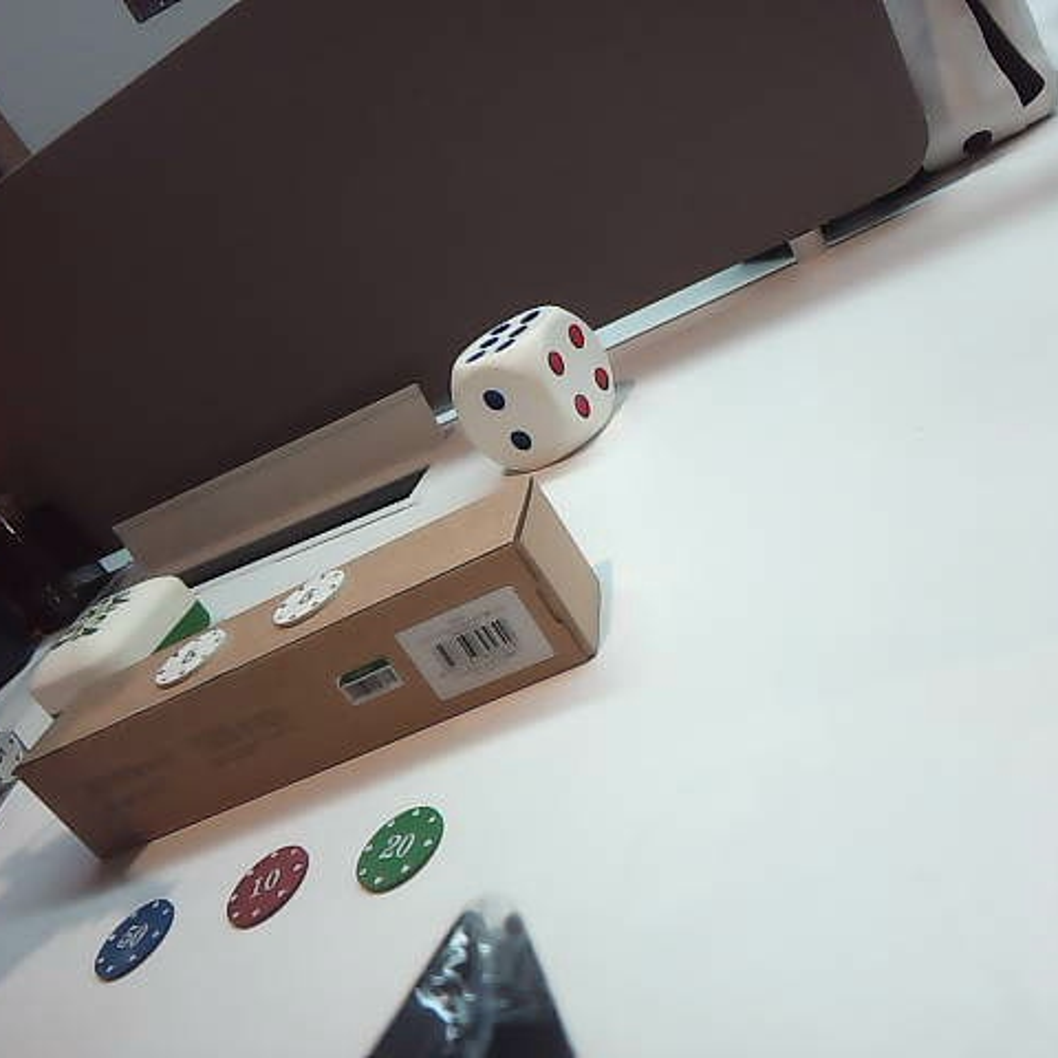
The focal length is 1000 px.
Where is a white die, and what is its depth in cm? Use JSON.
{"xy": [532, 391], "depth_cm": 63.2}
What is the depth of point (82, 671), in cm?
63.6
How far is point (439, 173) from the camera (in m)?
0.75
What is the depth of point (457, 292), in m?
0.80
